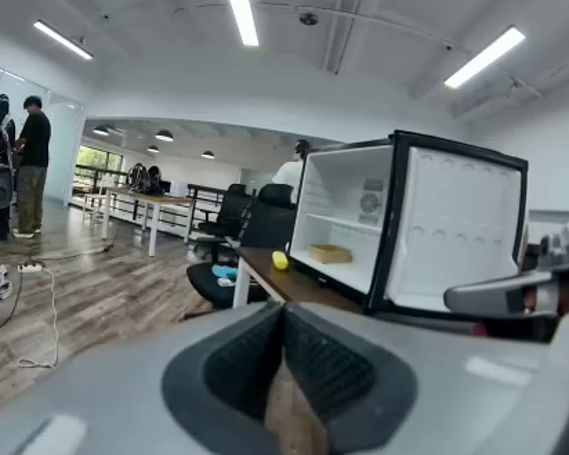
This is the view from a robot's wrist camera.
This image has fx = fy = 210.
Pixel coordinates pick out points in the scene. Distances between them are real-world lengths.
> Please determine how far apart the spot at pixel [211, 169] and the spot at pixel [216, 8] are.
322.5 cm
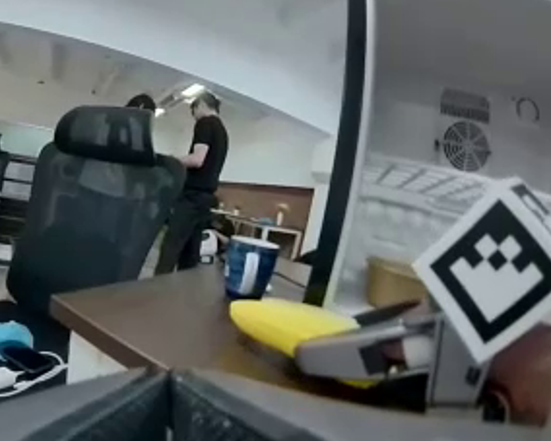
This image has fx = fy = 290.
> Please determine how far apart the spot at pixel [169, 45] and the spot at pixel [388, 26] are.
281.2 cm
